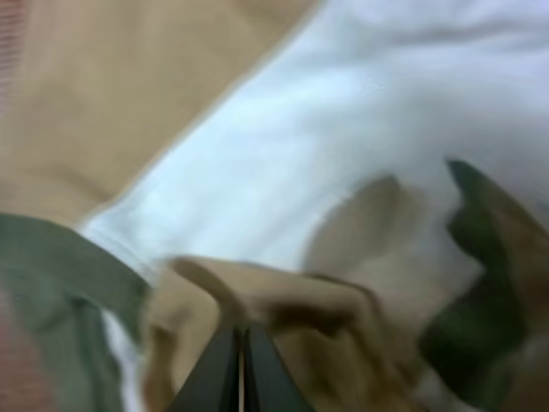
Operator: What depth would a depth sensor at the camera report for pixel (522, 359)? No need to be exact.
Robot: It's about 5 inches away.
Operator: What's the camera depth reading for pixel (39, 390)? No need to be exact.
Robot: Roughly 5 inches from the viewpoint.
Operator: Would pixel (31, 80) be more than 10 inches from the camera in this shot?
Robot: No.
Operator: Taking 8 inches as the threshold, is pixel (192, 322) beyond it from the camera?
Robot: No.
